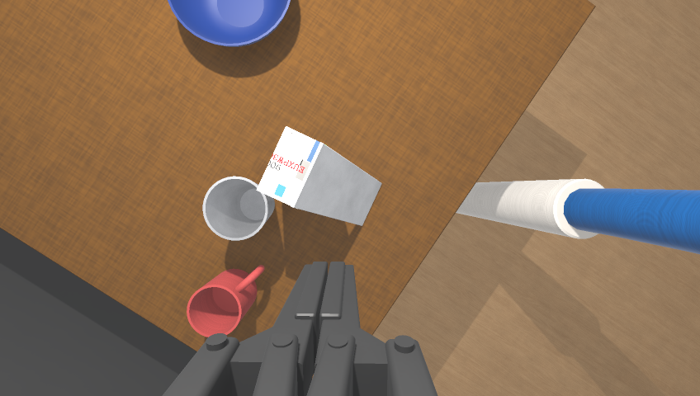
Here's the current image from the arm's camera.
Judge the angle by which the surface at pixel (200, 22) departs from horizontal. 51 degrees
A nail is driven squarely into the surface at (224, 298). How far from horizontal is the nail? 90 degrees
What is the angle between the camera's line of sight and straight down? 3 degrees
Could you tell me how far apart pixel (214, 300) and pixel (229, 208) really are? 6 inches
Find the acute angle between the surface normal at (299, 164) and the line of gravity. 0 degrees
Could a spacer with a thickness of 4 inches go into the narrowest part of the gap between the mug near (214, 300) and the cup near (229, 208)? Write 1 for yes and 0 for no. 0
